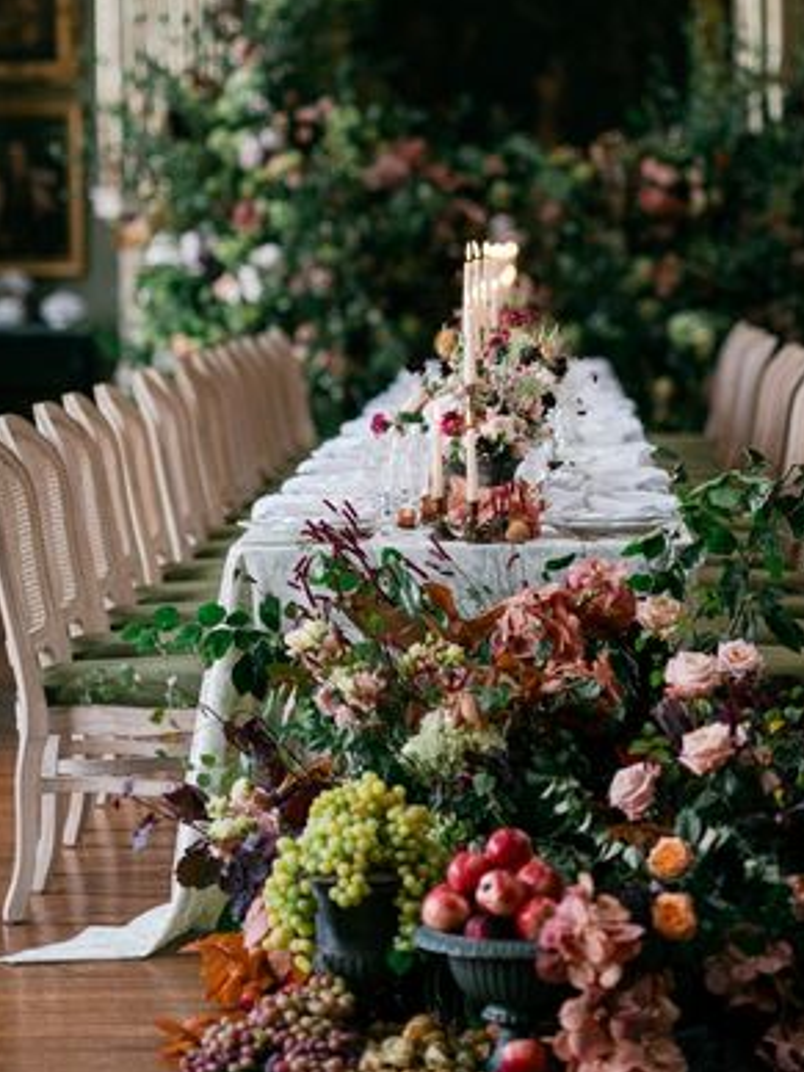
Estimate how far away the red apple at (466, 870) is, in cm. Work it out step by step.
Opposite edges: (479, 848), (453, 891)
True span ≈ 8.2 cm
Span in pixels = √((479 − 453)² + (891 − 848)²) = 50 px
Focal length ≈ 3100 px
Distance from the camera = focal length × true span ÷ span in pixels = 3100 × 8.2 ÷ 50 = 508.4 cm
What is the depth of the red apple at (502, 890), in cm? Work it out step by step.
Opposite edges: (475, 892), (523, 892)
True span ≈ 7.7 cm
Span in pixels = 523 − 475 = 48 px
Distance from the camera = focal length × true span ÷ span in pixels = 3100 × 7.7 ÷ 48 = 497.3 cm
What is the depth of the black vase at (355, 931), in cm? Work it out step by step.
Opposite edges: (374, 880), (373, 999)
True span ≈ 20.1 cm
Span in pixels = √((374 − 373)² + (999 − 880)²) = 119 px
Distance from the camera = focal length × true span ÷ span in pixels = 3100 × 20.1 ÷ 119 = 523.6 cm
